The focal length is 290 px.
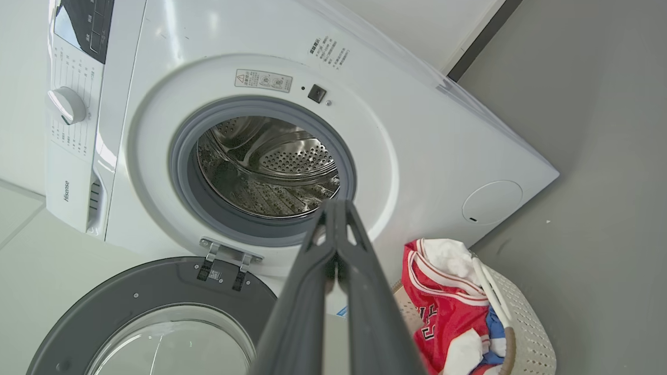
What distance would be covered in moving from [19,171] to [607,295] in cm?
195.6

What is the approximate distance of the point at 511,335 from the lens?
1.220 ft

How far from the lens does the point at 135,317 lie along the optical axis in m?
0.518

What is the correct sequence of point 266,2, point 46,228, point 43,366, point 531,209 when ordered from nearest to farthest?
point 266,2 < point 43,366 < point 531,209 < point 46,228

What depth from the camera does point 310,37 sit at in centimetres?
37.8

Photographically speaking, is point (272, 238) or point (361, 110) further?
point (272, 238)

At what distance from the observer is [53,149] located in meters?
0.488

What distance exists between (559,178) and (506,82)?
1.184 ft

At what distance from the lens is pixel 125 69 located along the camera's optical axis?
0.404 meters

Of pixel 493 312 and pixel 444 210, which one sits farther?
pixel 444 210

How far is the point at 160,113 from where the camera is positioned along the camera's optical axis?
1.486 feet

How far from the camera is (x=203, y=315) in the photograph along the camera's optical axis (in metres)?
0.561

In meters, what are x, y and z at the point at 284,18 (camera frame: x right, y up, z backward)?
(-0.061, 0.213, -0.364)

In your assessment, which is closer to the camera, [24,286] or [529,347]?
[529,347]

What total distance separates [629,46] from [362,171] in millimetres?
557

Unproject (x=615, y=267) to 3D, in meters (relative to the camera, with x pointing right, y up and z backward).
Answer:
(0.423, -0.120, -0.420)

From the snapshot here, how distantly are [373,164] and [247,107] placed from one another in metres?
0.230

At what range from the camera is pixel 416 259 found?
0.569 m

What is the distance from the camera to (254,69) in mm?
418

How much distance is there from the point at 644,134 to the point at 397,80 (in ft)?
1.378

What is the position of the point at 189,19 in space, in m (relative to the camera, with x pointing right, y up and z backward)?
(-0.183, 0.213, -0.365)

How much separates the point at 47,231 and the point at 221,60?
1352 mm

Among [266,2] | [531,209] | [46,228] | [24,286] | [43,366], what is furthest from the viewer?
[46,228]
